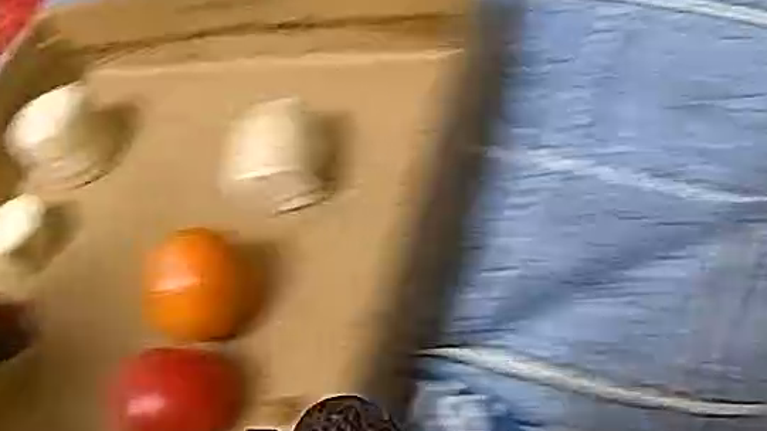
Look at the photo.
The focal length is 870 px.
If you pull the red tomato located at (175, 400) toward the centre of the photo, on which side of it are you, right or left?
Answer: right
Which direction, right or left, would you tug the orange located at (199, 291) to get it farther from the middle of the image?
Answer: left
